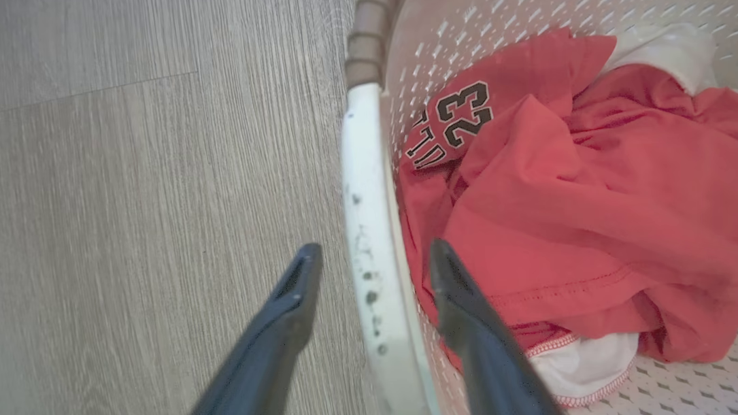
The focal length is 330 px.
Input: How far from the white handle seen at 364,177 is the laundry basket seen at 564,7? In inches, please. Leave out the unit.
Output: 6.6
Input: Find the distance between the laundry basket seen at 564,7 and the camera. In inches, please. Leave out the unit.
Output: 6.7
Input: The floor seen at 122,197 and the point at 292,1: distance? In inches, please. Leave out the unit.
Output: 7.8
Input: What is the depth value of the white handle seen at 364,177? In inches, please. Leave out the unit.
Output: 3.4
